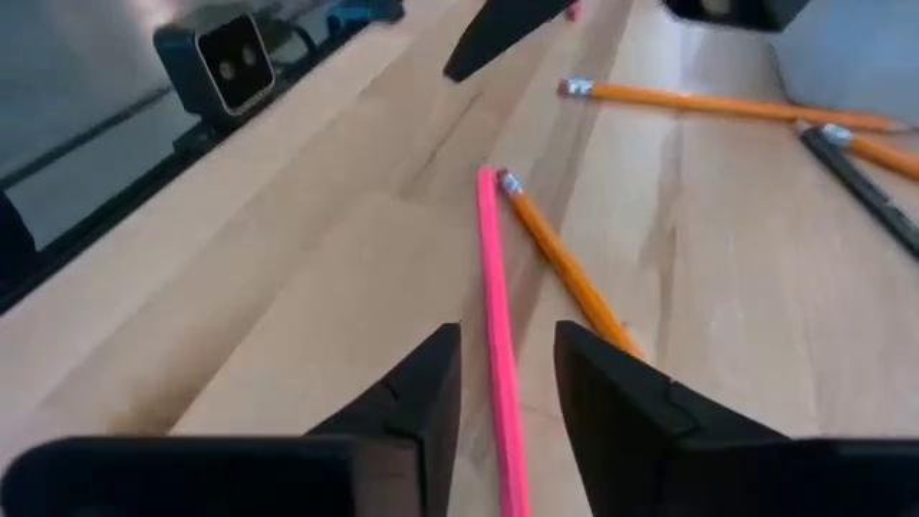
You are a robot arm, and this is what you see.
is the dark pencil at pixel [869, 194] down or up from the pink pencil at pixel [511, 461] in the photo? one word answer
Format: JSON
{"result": "up"}

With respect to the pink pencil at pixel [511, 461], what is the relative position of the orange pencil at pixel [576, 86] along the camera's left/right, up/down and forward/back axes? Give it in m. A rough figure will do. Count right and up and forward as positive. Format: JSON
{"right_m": 0.05, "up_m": 0.16, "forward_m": 0.14}

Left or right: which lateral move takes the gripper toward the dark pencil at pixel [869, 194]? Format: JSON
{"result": "right"}

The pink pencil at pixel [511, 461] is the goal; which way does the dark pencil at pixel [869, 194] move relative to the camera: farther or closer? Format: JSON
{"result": "closer"}

